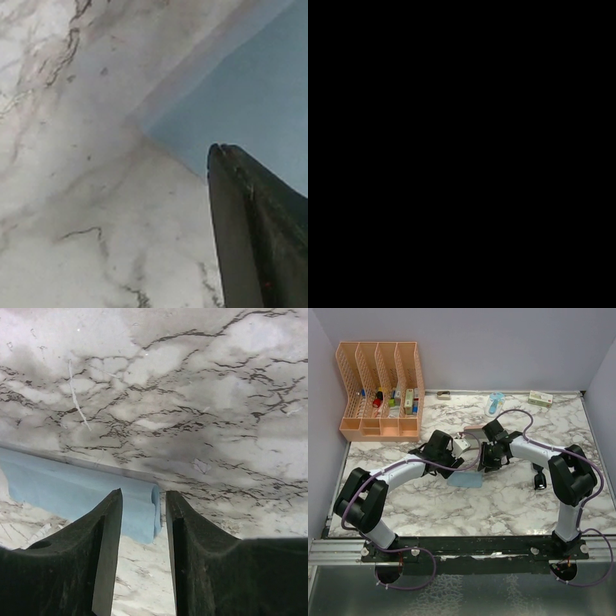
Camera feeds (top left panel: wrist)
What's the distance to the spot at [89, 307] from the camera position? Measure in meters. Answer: Looks like 0.214 meters.
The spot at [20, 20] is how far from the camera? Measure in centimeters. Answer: 18.1 centimeters.
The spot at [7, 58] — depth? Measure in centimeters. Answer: About 18.6 centimeters.
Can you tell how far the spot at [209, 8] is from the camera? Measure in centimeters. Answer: It's 17.5 centimeters away.
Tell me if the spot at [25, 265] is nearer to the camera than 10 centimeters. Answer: No
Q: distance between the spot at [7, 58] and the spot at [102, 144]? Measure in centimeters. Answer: It comes to 4.1 centimeters.
